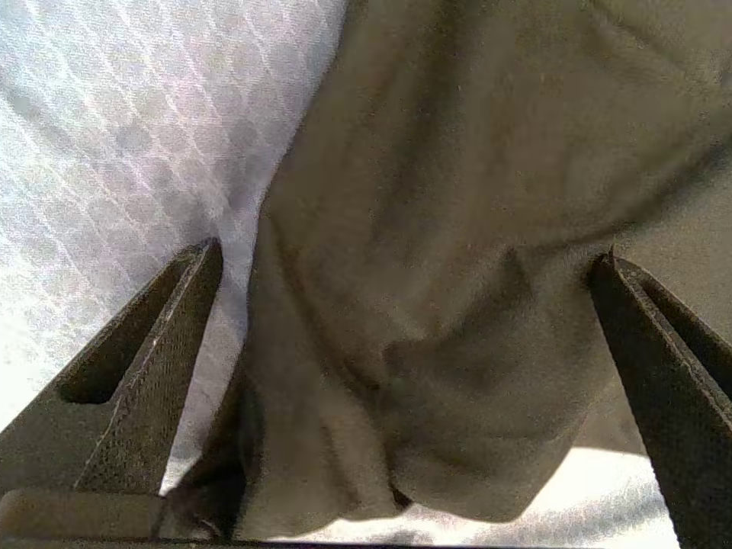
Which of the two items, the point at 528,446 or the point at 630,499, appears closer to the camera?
the point at 528,446

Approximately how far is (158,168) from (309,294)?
0.149ft

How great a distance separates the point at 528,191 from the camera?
12.9cm

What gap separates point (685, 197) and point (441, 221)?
0.072 m

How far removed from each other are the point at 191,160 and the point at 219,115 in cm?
1.2

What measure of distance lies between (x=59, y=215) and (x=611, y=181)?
0.137m

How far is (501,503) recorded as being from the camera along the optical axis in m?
0.139

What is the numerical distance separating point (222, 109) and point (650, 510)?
21.8 cm

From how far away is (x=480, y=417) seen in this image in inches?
5.35

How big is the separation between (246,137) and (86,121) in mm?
33

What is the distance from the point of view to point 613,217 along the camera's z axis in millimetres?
136

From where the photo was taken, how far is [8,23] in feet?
0.308

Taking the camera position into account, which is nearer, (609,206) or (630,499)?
(609,206)

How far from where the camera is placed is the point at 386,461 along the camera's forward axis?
0.139 m

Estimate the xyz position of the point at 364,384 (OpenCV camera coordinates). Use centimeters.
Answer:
(0.0, 3.0, 13.5)

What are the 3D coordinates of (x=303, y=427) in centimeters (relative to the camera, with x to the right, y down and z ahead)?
(-1.6, 3.9, 12.6)

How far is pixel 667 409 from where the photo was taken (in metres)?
0.092

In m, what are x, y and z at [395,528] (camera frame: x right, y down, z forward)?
(0.010, 0.084, 0.161)

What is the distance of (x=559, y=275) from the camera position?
0.132m

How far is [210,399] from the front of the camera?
133 mm
